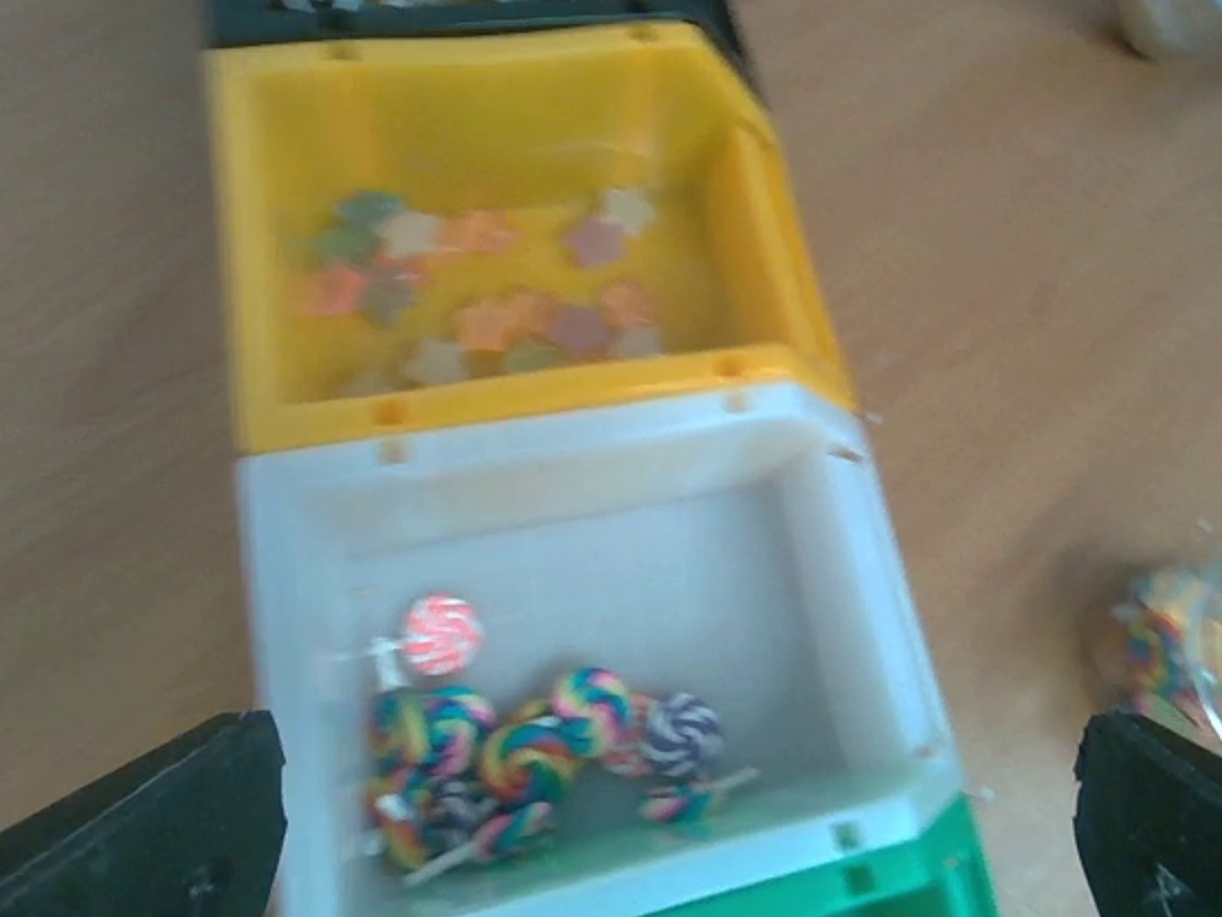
**Question:** Please estimate the real-world length of the yellow bin at (515, 130), taking its longest visible dimension. Report lengths in millimetres. Roughly is fine. Return JSON.
**Answer:** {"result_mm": 179}

**Question:** Looking at this photo, what's the depth of the yellow bin at (515, 130)? Report lengths in millimetres. Roughly is fine. Return JSON.
**Answer:** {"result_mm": 282}

